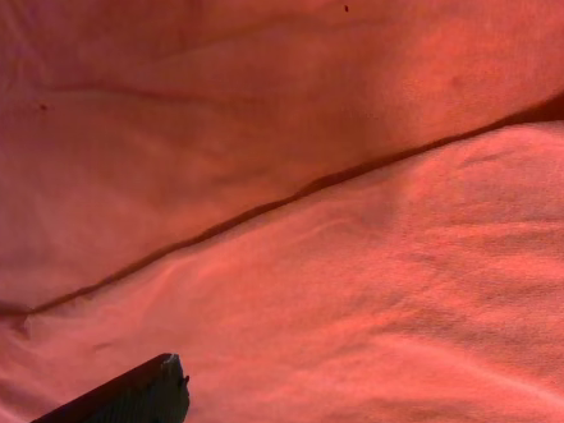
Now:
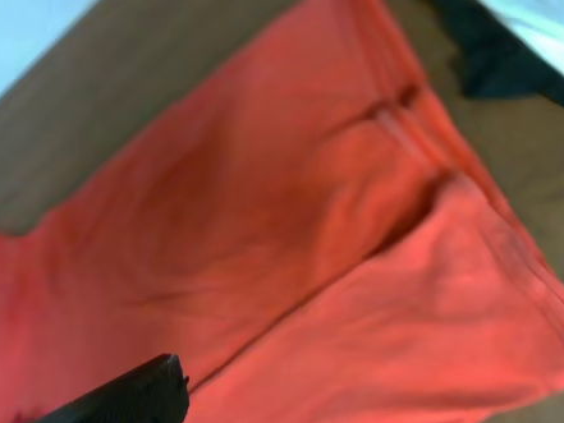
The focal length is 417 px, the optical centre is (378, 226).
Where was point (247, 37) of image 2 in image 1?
out of view
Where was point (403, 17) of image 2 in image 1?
out of view
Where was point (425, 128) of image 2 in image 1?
out of view
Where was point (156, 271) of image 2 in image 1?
[85, 159]
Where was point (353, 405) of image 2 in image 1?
[397, 420]
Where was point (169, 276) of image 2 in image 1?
[107, 172]
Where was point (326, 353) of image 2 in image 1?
[365, 343]
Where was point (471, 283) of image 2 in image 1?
out of view
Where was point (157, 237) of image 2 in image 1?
[84, 99]
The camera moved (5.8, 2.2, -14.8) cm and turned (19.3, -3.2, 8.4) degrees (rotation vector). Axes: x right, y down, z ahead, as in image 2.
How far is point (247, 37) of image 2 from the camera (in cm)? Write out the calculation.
Match in image 1: out of view, so can't triangulate
Depth by eye: about 36.8 cm
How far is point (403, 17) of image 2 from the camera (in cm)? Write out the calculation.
Match in image 1: out of view, so can't triangulate
Depth by eye: about 32.5 cm
